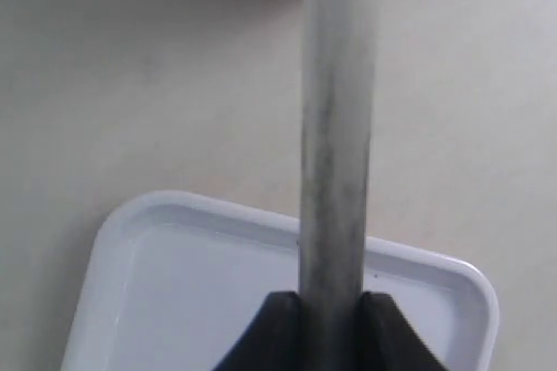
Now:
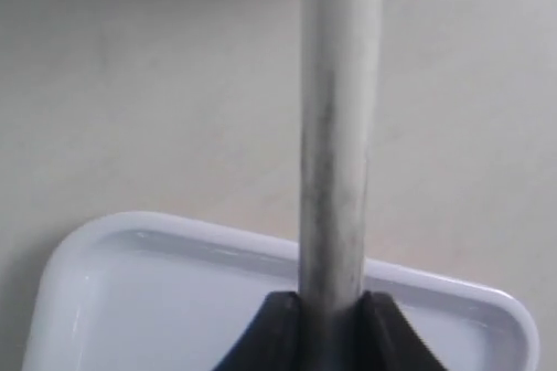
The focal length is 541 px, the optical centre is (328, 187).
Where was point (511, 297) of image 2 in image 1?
[475, 268]
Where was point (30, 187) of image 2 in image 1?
[85, 172]
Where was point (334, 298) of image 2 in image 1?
moved
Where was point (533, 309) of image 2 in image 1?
[494, 281]
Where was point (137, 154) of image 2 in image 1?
[169, 147]
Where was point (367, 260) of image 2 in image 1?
hidden
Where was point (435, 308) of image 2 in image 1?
[411, 278]
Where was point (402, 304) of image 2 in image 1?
[383, 273]
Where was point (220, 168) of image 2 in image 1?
[234, 159]
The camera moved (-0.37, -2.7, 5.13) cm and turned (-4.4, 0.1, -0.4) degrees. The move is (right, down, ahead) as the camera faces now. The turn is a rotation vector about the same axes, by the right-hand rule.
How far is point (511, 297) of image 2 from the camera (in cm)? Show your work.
In image 1: (475, 268)
Lens distortion: small
Corrected for the turn = (475, 268) rotated by (4.4, -0.1, 0.4) degrees = (472, 227)
Disparity in y = 227 - 297 = -70 px
Pixels from centre = 227 - 187 = 40 px
Depth = (focal length · move down - pixels from centre · move ahead) / disparity = (541 · (-2.7) - 40 · 5.13) / (-70) = (-1460.7 - 205.2) / (-70) = -1665.9 / (-70) = 23.8 cm
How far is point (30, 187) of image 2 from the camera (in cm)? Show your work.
In image 1: (85, 172)
Lens distortion: small
Corrected for the turn = (85, 172) rotated by (4.4, -0.1, 0.4) degrees = (83, 129)
Disparity in y = 129 - 187 = -58 px
Pixels from centre = 129 - 187 = -58 px
Depth = (focal length · move down - pixels from centre · move ahead) / disparity = (541 · (-2.7) - (-58) · 5.13) / (-58) = (-1460.7 - (-297.54)) / (-58) = -1163.16 / (-58) = 20.1 cm
